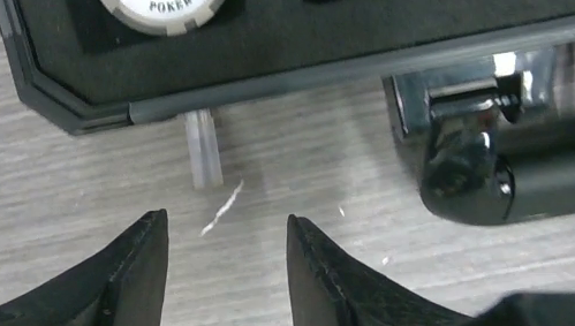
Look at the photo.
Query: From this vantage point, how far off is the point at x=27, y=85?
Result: 4.4 in.
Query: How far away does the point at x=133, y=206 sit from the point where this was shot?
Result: 6.9 in.
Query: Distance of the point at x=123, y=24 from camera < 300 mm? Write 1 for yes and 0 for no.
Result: 1
